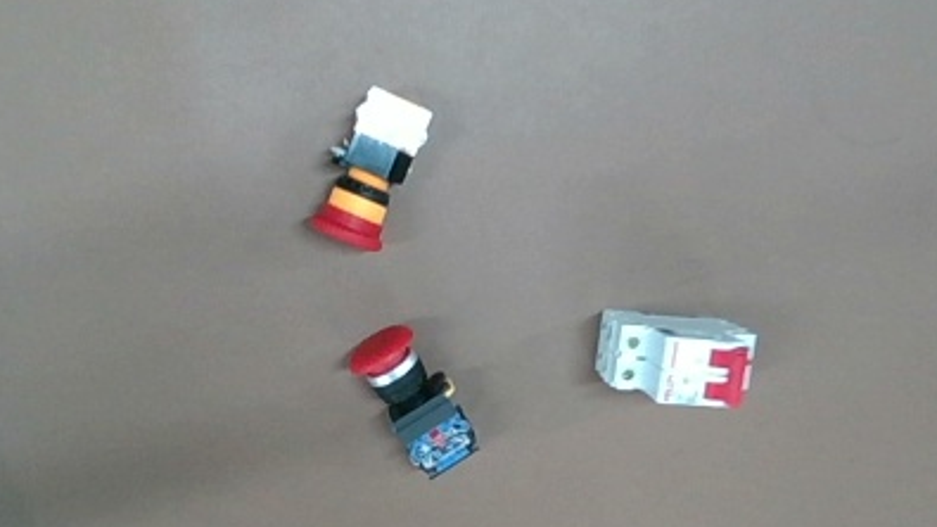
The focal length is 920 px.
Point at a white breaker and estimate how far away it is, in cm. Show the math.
Position in the image: (689, 362)
Edge pixels: (599, 352), (750, 366)
Span in the image = √((750 − 599)² + (366 − 352)²) = 152 px
True span ≈ 8.0 cm
Distance = focal length × true span / span in the image = 920 × 8.0 / 152 = 48.4 cm
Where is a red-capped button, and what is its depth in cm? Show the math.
Position in the image: (383, 350)
Edge pixels: (352, 367), (414, 336)
Span in the image = √((414 − 352)² + (367 − 336)²) = 69 px
True span ≈ 3.6 cm
Distance = focal length × true span / span in the image = 920 × 3.6 / 69 = 48.0 cm
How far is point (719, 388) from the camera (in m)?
0.473
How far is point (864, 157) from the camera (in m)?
0.533
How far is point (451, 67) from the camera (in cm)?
47.6
